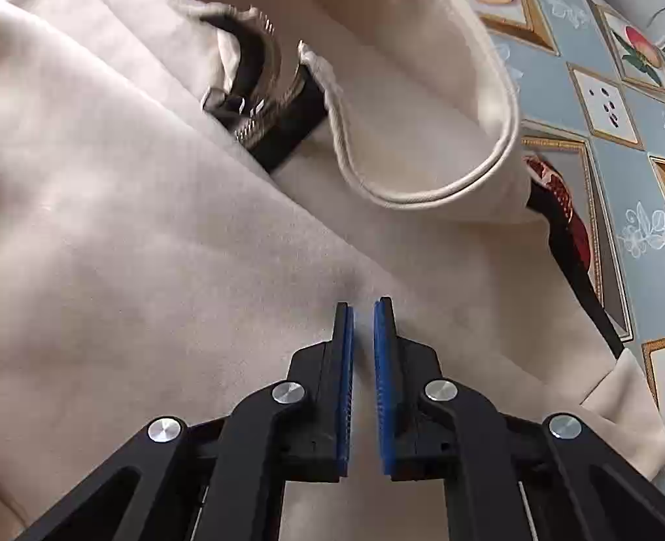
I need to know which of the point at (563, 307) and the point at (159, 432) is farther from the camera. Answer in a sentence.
Of the point at (563, 307) and the point at (159, 432), the one with the larger depth is the point at (563, 307).
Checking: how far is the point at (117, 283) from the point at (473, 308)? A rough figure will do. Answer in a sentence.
The distance separating the point at (117, 283) and the point at (473, 308) is roughly 14 cm.
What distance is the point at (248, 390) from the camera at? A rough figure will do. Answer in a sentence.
Measured from the camera, the point at (248, 390) is 13 cm away.
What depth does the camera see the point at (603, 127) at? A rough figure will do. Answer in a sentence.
The camera is separated from the point at (603, 127) by 23 cm.
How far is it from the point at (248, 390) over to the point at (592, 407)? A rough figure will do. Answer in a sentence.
Measured point to point, the point at (248, 390) and the point at (592, 407) are 14 cm apart.
